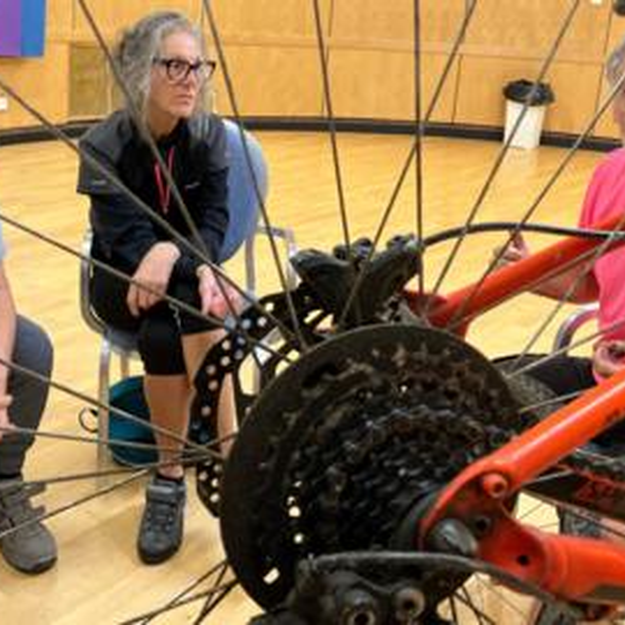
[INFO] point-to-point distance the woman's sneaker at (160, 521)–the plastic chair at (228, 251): 0.7m
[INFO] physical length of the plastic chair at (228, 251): 0.8m
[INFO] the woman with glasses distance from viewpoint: 3.7m
